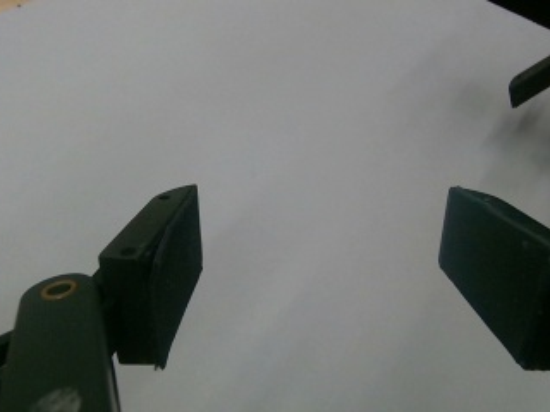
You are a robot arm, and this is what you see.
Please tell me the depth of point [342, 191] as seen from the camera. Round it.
25 cm
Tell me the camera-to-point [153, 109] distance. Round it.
27 cm
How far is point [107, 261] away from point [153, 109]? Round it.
22 cm
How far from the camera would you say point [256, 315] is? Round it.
20 cm
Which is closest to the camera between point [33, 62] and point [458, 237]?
point [458, 237]
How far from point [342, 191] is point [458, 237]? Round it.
16 cm
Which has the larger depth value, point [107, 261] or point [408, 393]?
point [408, 393]
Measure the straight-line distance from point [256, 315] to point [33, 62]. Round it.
25 cm
